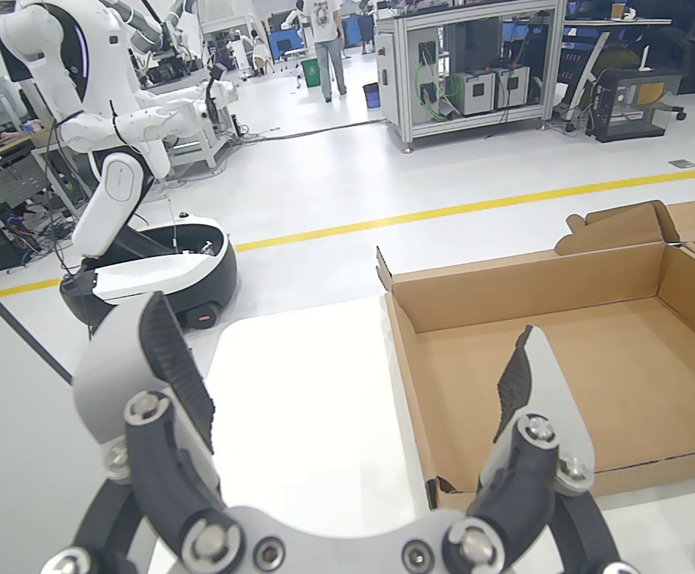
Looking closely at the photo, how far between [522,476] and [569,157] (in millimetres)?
2914

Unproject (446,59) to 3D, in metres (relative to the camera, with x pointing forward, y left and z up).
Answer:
(3.011, -0.831, 1.906)

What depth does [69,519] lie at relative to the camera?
0.442 meters

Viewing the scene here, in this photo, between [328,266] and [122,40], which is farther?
[328,266]

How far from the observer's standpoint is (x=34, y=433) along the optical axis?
0.433 metres

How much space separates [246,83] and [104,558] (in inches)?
318.63

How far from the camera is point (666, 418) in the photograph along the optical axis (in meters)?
0.280

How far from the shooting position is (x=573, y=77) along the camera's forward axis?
9.149 ft

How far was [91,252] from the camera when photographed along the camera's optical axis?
4.724 feet

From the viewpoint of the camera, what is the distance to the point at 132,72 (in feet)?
4.269

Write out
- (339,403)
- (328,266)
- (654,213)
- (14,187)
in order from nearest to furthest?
(339,403) < (654,213) < (328,266) < (14,187)

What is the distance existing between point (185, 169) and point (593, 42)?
3734 mm

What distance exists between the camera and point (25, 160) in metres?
3.046

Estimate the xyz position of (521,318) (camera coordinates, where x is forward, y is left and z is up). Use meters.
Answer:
(0.407, -0.204, -0.036)

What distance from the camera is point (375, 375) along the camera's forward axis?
38.9 centimetres

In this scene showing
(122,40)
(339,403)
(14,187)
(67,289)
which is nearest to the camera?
(339,403)

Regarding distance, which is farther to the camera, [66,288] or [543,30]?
[543,30]

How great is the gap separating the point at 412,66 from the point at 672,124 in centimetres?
202.8

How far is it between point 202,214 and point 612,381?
280.5 centimetres

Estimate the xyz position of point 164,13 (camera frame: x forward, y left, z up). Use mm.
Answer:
(3769, 1976, 2964)

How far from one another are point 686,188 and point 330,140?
9.268 ft

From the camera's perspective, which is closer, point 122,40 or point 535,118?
point 122,40

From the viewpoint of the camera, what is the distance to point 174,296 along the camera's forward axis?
4.778 feet
